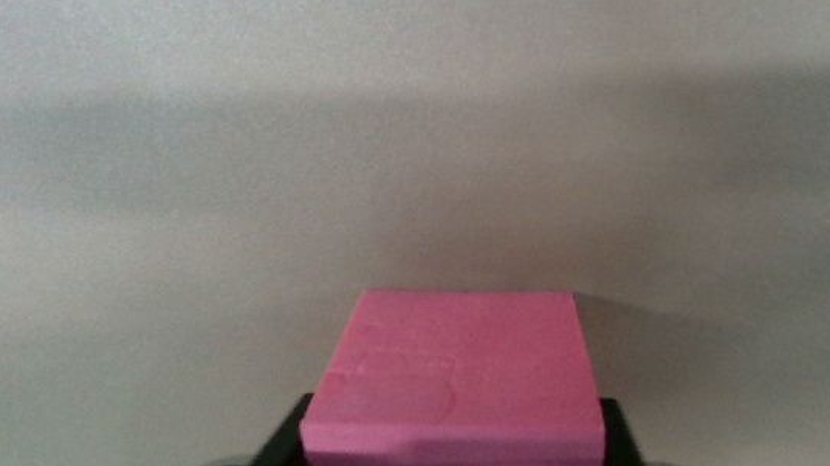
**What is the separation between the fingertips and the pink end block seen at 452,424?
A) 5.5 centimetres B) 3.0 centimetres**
A

